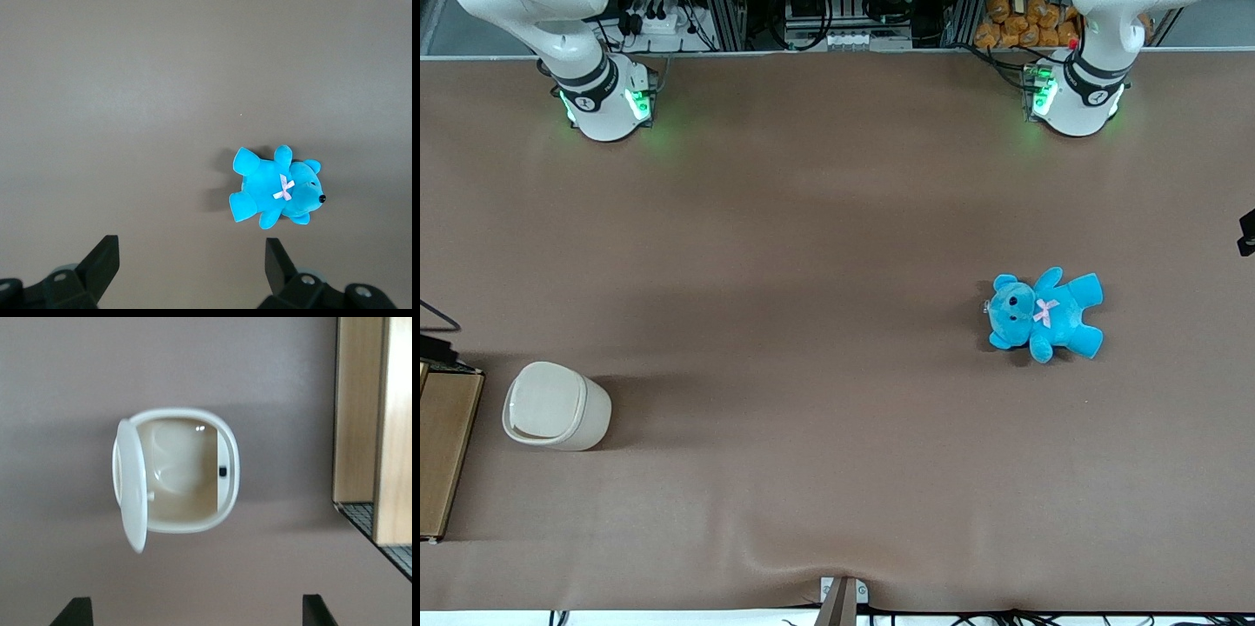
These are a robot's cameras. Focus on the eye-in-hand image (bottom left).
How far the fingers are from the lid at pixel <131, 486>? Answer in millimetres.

About 199 mm from the lid at pixel <131, 486>.

